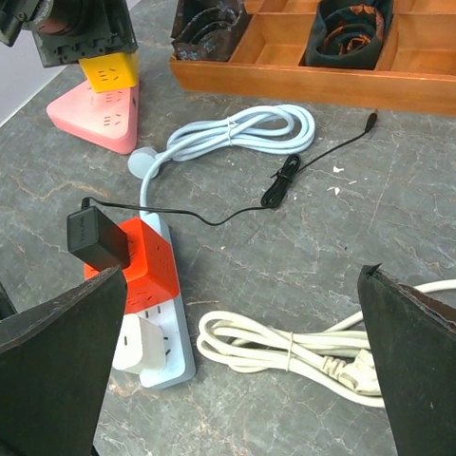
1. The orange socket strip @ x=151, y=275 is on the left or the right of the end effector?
Left for the orange socket strip @ x=151, y=275.
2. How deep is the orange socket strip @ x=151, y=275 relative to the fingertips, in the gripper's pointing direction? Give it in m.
About 0.10 meters along the axis.
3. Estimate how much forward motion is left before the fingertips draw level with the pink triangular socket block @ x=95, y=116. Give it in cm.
36 centimeters forward.
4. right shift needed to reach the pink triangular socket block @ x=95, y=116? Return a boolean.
False
